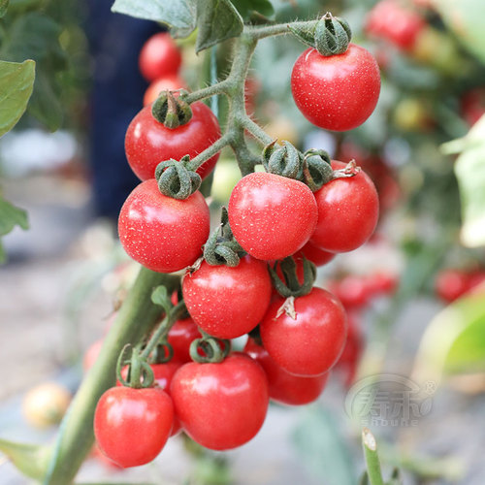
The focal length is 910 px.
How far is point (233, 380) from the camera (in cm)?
28.1
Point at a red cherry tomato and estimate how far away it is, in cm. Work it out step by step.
Pixel: (221, 401)
Edges: (176, 409), (267, 392)
Apparent size = sqrt((267 - 176)^2 + (409 - 392)^2) = 93 px
Actual size ≈ 2.9 cm
Depth = focal length * actual size / apparent size = 910 * 2.9 / 93 = 28.4 cm
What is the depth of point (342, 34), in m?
0.26
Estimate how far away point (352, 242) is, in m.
0.27
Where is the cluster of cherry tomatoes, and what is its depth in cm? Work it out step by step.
Pixel: (242, 285)
Edges: (144, 463), (350, 44)
Apparent size = sqrt((350 - 144)^2 + (463 - 44)^2) = 467 px
Actual size ≈ 13.8 cm
Depth = focal length * actual size / apparent size = 910 * 13.8 / 467 = 26.9 cm
